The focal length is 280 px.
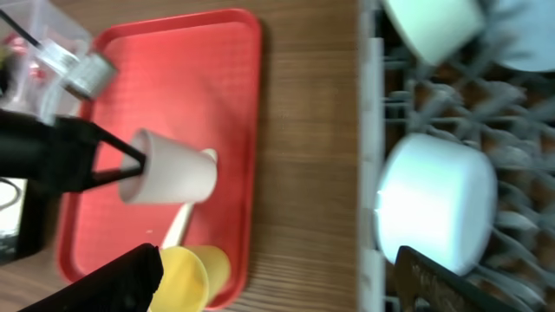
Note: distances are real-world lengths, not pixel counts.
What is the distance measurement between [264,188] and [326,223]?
0.088m

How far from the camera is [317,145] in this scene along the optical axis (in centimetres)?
35.6

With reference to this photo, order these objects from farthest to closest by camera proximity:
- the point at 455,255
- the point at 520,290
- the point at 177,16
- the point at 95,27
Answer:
the point at 95,27 → the point at 177,16 → the point at 520,290 → the point at 455,255

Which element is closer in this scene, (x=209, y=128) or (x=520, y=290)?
(x=520, y=290)

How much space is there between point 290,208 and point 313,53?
208 millimetres

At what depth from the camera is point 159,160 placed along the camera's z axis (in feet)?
0.930

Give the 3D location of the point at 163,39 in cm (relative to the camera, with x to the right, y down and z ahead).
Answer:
(-17.7, -18.4, 44.5)

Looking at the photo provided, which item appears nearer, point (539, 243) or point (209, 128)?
point (539, 243)

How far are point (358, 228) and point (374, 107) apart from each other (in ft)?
0.497

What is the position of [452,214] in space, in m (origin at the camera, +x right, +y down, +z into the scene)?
(0.119, 0.040, 0.187)

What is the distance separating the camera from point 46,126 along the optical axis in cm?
23.4

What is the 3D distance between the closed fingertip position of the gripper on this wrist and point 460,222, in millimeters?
159

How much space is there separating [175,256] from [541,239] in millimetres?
378

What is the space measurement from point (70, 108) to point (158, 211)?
0.231 meters

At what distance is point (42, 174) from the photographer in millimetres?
228

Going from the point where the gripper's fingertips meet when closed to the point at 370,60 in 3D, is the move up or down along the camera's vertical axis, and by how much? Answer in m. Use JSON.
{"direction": "up", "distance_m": 0.122}

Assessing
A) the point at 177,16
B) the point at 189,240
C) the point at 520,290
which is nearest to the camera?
the point at 520,290

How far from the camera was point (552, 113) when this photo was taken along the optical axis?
266 mm

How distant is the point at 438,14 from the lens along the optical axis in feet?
0.744

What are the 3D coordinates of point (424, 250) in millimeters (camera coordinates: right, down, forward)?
(107, 68, 199)

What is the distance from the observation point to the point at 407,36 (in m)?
0.240

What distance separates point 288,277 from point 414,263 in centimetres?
28.4

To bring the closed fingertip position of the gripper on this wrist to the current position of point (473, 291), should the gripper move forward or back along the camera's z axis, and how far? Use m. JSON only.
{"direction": "back", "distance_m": 0.032}

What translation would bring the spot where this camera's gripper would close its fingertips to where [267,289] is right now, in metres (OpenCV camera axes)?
(-0.009, 0.130, 0.248)

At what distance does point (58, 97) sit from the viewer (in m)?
0.426

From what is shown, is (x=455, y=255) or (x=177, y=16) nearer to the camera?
(x=455, y=255)

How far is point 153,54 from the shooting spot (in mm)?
445
